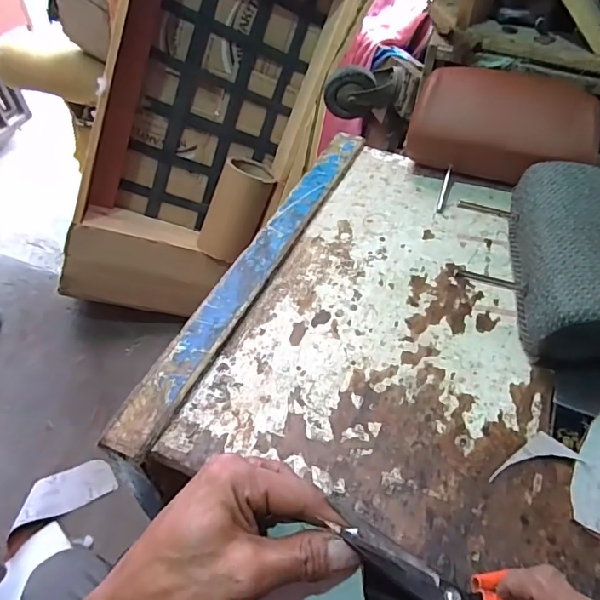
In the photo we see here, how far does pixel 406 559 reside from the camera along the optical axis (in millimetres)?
275

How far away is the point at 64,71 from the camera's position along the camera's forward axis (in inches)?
54.65

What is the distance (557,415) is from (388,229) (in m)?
0.320

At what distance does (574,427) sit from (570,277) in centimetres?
15.1

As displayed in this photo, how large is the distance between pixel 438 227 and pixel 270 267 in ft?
0.805

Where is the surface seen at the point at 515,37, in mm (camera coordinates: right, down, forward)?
(310, -377, 674)

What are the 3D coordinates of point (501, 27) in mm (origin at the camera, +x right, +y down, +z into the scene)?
(298, -402, 693)

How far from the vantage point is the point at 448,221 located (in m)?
0.685

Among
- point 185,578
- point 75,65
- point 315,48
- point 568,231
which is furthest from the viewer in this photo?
point 75,65

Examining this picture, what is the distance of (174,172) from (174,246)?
206mm

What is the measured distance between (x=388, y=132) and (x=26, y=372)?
42.97 inches

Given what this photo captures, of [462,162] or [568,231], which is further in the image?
[462,162]

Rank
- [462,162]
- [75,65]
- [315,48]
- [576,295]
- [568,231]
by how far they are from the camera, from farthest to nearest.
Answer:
[75,65] > [315,48] > [462,162] > [568,231] > [576,295]

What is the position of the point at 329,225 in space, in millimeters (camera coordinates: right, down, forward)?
(43, -104, 684)

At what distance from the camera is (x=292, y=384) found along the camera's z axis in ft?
1.714

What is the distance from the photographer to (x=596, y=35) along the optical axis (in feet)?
2.095

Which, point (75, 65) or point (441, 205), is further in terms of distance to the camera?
point (75, 65)

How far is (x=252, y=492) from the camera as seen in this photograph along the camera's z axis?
0.895 feet

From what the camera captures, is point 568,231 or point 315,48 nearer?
point 568,231

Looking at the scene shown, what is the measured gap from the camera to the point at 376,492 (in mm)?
448

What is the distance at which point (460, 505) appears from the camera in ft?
1.439

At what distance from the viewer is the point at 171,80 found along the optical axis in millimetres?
1186

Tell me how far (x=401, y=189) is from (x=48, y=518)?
99.2cm
